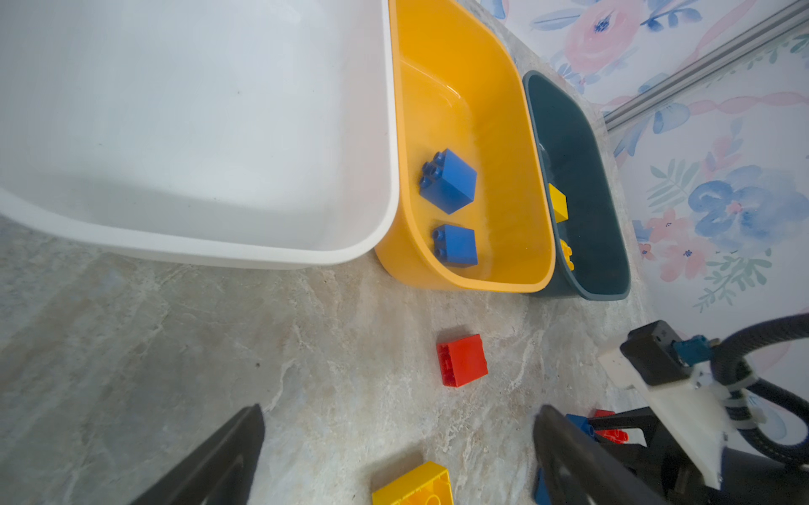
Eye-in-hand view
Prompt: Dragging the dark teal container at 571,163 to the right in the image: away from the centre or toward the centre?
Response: away from the centre

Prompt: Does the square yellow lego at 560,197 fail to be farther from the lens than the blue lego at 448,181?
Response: no

